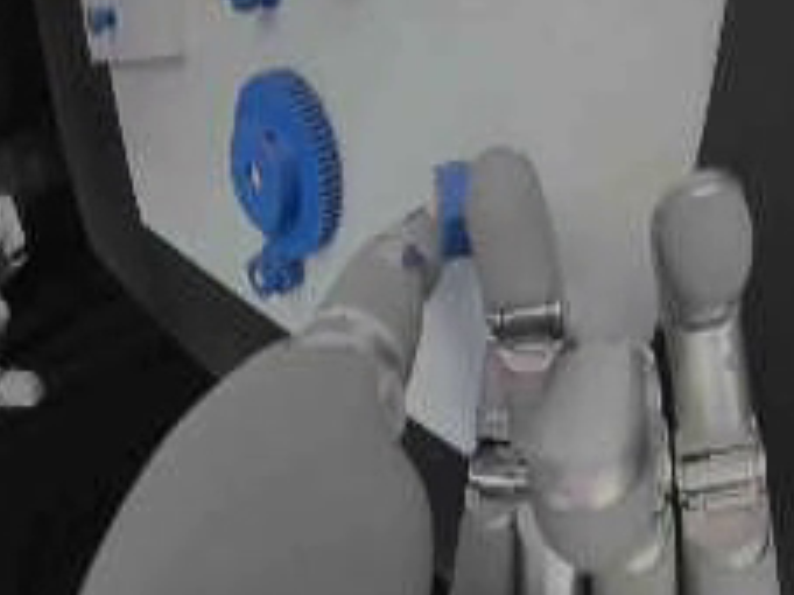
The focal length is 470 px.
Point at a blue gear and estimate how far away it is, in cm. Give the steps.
Position in the image: (288, 176)
Edge pixels: (271, 71), (301, 279)
Apparent size = sqrt((301 - 271)**2 + (279 - 71)**2) = 210 px
True size ~ 7.5 cm
Depth = focal length * true size / apparent size = 470 * 7.5 / 210 = 16.8 cm
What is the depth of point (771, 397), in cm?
10.5
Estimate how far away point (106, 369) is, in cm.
95.7
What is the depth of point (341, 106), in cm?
15.1
